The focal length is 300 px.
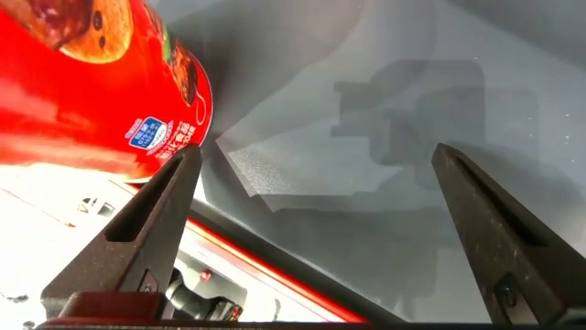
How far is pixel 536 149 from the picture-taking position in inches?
5.29

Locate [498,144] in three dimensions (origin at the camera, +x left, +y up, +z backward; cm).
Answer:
(-9.1, 1.1, -13.5)

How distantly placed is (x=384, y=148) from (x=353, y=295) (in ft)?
0.212

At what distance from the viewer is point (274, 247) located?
0.130 meters

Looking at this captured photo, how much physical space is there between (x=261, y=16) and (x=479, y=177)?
0.379ft

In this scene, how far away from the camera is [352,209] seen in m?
0.132

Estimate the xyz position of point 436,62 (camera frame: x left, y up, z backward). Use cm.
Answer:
(-6.5, 4.9, -13.9)

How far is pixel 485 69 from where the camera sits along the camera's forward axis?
0.453 feet

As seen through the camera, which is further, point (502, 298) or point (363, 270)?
point (363, 270)

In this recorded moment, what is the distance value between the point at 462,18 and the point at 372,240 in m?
0.111

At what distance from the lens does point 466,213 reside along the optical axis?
10.2 centimetres

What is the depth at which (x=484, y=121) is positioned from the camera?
0.445 feet

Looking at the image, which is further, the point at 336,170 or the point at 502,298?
the point at 336,170

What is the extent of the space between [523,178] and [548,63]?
55mm

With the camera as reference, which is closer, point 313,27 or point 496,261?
point 496,261

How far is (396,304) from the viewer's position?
127 mm

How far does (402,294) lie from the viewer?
0.128 m
